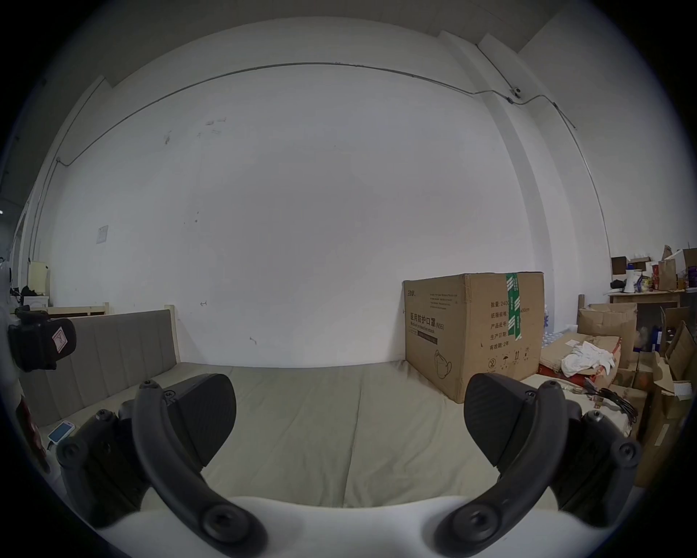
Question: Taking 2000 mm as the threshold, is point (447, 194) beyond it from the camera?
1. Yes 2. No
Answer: 2

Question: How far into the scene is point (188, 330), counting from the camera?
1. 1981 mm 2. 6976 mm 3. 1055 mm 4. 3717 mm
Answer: 3

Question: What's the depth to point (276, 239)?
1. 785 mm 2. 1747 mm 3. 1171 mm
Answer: 3

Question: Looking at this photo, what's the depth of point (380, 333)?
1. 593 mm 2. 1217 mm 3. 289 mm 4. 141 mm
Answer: 2

